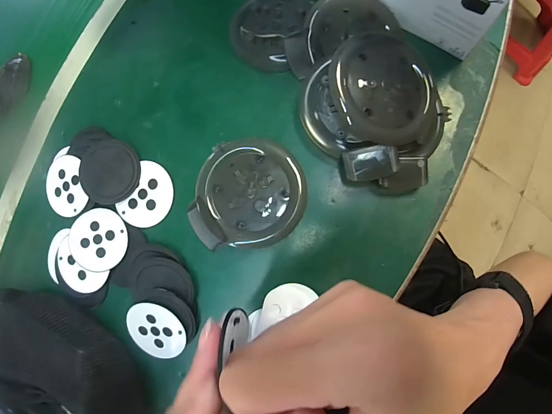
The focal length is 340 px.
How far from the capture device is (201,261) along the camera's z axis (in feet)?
0.96

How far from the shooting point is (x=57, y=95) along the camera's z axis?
1.040 feet

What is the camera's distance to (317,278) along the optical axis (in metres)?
0.28

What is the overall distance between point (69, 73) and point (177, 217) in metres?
0.22

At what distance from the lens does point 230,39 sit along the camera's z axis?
293 mm

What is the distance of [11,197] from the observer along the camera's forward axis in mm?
325

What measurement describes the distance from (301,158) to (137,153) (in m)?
0.15

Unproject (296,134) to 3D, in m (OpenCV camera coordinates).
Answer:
(0.019, -0.062, 0.290)

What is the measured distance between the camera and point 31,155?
32.1cm

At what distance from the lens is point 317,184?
0.28 m

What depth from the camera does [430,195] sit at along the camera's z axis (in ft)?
0.89

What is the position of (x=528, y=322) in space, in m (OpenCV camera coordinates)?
(0.165, 0.074, 0.163)

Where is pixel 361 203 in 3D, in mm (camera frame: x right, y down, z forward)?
(72, -3, 279)

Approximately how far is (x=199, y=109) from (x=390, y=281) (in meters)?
0.23

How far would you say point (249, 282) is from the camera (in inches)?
11.30
